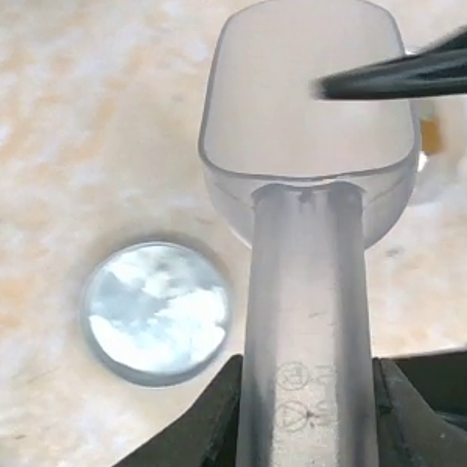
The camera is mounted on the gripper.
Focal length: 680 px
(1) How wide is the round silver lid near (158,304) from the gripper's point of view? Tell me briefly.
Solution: 8.5 centimeters, roughly.
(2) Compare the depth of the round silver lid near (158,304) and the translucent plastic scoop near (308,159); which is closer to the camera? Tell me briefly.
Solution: Closer: the translucent plastic scoop
